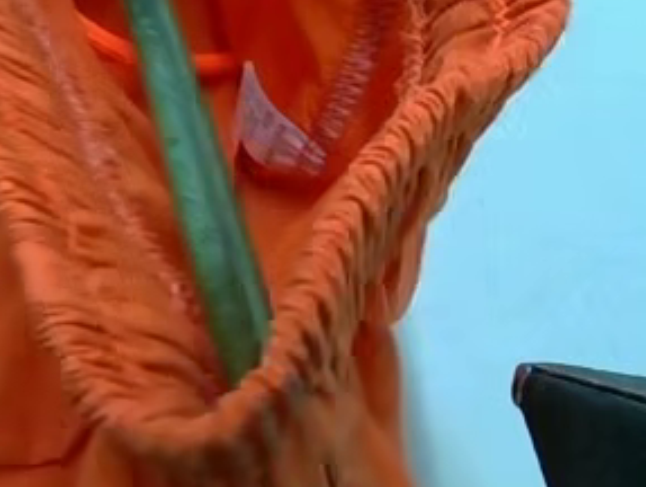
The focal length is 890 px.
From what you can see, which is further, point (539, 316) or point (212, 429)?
point (539, 316)

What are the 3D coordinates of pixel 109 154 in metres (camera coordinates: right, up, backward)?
(-0.025, 0.010, -0.103)

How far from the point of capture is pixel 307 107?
0.14 metres

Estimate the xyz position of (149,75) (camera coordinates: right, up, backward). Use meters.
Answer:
(-0.021, 0.021, -0.109)

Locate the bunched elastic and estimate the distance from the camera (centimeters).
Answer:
(228, 413), 7.4 centimeters

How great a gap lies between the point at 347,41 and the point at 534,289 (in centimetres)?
10.4

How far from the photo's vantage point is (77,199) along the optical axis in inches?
3.66

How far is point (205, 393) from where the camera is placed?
8.2cm

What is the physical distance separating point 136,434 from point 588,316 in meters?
0.16

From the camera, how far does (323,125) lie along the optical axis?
0.13 metres

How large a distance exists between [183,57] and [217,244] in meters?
0.03

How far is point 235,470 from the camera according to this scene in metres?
0.08

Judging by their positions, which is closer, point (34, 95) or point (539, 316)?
point (34, 95)

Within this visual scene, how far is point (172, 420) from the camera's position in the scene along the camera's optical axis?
0.08 meters

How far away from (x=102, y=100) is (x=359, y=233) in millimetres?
42

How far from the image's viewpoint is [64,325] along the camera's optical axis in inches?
3.14

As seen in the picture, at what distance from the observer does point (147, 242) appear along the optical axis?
95 millimetres

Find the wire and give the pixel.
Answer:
[163,98]

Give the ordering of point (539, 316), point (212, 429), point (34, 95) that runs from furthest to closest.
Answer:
point (539, 316)
point (34, 95)
point (212, 429)
